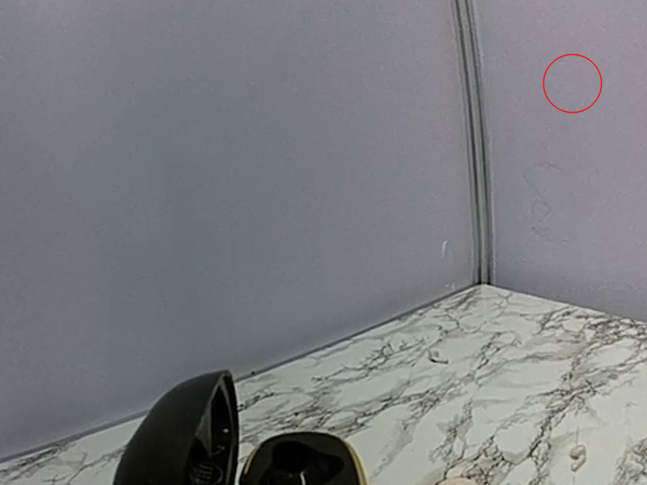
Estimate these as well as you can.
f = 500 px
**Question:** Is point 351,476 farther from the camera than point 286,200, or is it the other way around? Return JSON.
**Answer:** {"answer": "point 286,200"}

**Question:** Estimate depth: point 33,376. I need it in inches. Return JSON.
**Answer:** {"answer_in": 21.8}

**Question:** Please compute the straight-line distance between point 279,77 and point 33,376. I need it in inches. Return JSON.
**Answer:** {"answer_in": 21.5}

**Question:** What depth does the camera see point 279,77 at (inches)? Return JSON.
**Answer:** {"answer_in": 28.2}

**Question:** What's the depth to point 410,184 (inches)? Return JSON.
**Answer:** {"answer_in": 35.1}

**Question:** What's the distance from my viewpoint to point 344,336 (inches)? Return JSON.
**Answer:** {"answer_in": 33.3}

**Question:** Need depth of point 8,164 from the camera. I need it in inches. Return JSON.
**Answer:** {"answer_in": 20.3}

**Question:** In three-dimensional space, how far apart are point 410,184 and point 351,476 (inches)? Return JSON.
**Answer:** {"answer_in": 32.7}

